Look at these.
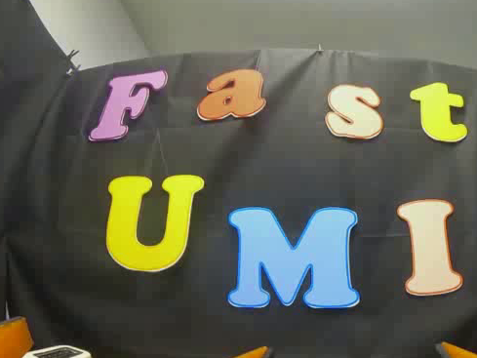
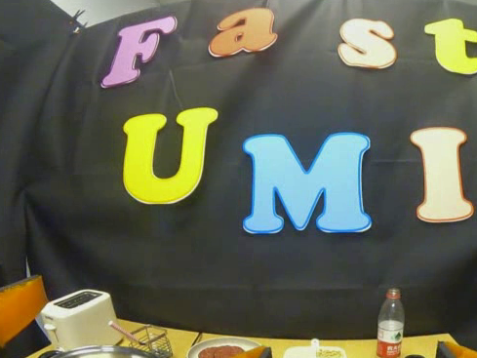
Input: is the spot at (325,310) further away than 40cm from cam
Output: yes
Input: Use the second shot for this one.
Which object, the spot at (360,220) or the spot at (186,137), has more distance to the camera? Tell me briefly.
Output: Probably the spot at (186,137).
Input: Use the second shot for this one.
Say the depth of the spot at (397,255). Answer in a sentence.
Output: Its depth is about 74.4cm.
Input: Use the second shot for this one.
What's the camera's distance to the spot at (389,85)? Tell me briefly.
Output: 85.1cm from the camera.
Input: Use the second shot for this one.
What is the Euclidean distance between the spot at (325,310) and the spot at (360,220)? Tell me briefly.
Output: 31.1cm or so.
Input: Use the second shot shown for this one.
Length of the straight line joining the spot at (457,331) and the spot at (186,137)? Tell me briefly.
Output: About 106.5cm, straight-line.
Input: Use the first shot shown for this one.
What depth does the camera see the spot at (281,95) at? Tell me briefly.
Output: Roughly 107.4cm.
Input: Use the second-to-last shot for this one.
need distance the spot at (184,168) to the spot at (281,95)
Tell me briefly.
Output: 42.9cm or so.
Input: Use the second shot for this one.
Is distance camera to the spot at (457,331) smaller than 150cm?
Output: yes
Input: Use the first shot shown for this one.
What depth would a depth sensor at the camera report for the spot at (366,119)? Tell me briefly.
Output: 97.3cm from the camera.
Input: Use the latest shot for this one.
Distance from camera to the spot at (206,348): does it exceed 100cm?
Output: no
